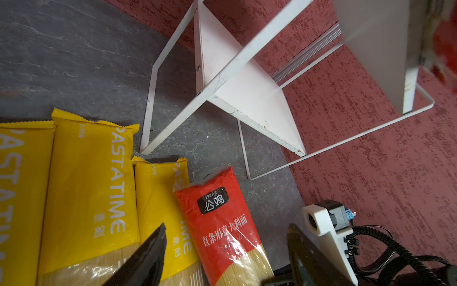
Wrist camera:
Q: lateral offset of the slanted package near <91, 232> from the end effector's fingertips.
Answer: left: 135 millimetres
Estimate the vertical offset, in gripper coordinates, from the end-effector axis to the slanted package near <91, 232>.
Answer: down: 60 millimetres
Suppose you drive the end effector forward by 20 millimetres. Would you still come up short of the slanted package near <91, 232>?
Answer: yes
